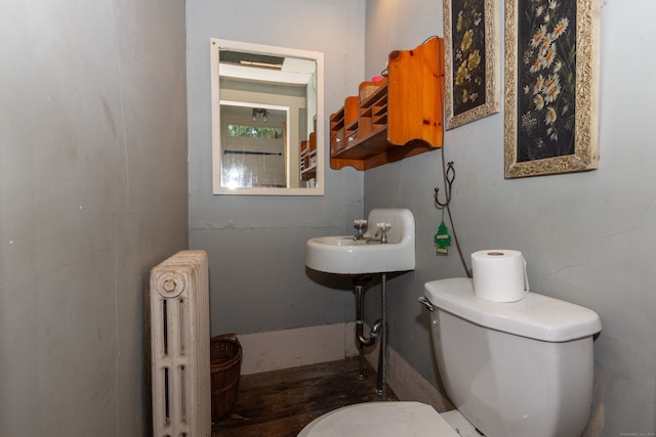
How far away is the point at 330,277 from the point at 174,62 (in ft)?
4.75

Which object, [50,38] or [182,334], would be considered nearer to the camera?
[50,38]

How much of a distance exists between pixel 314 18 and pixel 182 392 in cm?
207

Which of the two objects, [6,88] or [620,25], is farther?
[620,25]

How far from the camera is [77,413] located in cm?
57

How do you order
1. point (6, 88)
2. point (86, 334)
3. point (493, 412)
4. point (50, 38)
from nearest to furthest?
point (6, 88), point (50, 38), point (86, 334), point (493, 412)

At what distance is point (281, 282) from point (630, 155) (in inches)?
65.7

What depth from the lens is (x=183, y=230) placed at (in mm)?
1636

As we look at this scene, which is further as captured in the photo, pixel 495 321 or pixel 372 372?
pixel 372 372

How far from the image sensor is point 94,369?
634mm

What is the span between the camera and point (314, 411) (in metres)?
1.52

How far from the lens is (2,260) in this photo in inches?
15.8

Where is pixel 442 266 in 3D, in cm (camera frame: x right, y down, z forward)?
(47, 20, 126)

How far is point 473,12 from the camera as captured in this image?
1.06m

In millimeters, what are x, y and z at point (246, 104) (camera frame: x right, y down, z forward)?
(-490, -685, 1861)

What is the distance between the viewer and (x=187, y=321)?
0.93 metres

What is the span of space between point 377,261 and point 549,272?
2.27 feet

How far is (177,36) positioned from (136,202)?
3.53ft

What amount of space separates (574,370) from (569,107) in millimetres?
599

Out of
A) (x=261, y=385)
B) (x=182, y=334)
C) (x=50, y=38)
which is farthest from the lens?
(x=261, y=385)

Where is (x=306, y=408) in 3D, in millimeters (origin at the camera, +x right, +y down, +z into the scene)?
(-105, 953, 1546)

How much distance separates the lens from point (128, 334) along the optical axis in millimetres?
830

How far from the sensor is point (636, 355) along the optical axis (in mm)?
646
